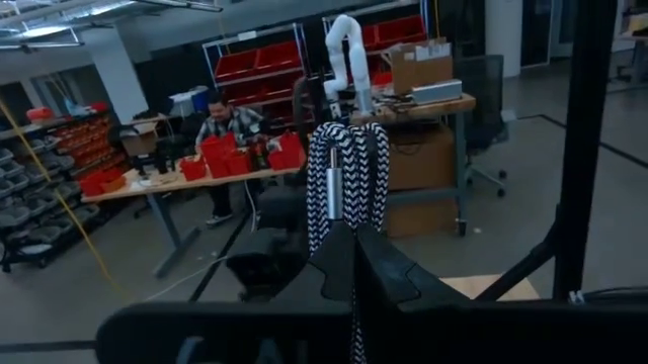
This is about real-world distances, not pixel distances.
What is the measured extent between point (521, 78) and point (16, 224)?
794.3 centimetres

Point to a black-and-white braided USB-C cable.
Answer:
(345, 166)

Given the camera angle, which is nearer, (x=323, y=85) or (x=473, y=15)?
(x=323, y=85)

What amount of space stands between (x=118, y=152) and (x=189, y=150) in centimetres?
227.4

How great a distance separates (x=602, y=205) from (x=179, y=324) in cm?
346.7

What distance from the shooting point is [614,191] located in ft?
9.174

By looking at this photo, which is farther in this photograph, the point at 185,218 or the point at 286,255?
the point at 185,218

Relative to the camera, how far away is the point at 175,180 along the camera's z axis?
2.451 meters

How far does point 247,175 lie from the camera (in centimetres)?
227.2

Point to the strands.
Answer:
(351, 190)

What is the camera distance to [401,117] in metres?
2.173

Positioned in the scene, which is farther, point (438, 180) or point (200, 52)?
point (200, 52)

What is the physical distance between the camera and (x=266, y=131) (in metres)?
2.514

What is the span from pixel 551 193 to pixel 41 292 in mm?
4599

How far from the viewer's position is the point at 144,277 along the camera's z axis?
281.7 centimetres

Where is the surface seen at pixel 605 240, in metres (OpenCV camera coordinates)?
(1.960, 0.386, 2.272)

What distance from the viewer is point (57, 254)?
11.354 feet

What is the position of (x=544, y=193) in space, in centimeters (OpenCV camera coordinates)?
(193.3, 7.6, 288.3)

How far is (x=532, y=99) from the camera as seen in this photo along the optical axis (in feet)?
17.873
